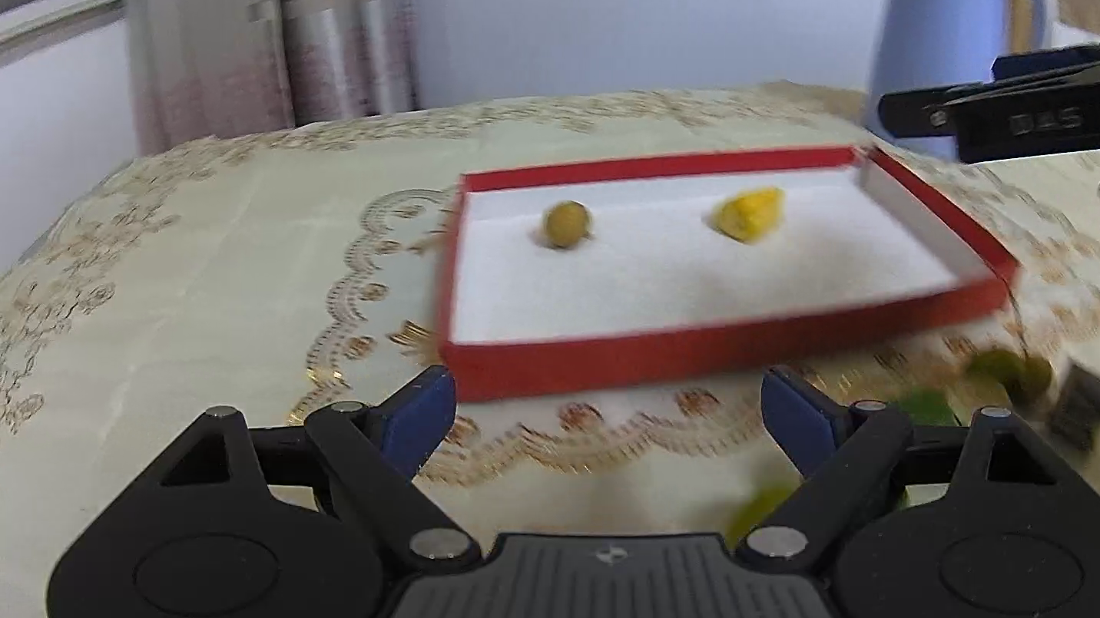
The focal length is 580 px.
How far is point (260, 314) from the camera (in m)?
0.30
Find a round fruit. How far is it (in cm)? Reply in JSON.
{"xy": [567, 223], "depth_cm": 34.8}
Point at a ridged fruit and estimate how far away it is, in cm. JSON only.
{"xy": [747, 214], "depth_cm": 35.5}
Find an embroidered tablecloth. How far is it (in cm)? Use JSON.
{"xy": [193, 249], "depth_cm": 36.0}
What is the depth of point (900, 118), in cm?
21.0
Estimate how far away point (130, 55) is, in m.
0.66
